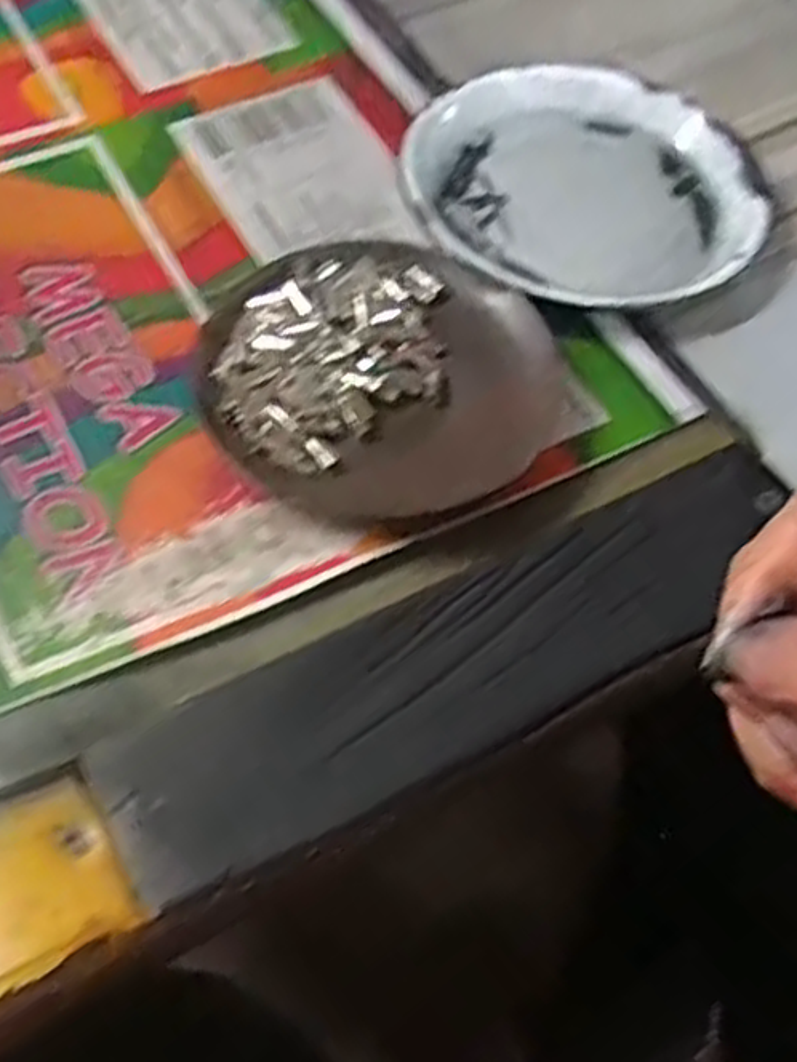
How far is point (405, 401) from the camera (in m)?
0.34
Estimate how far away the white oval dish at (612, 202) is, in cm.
40.8
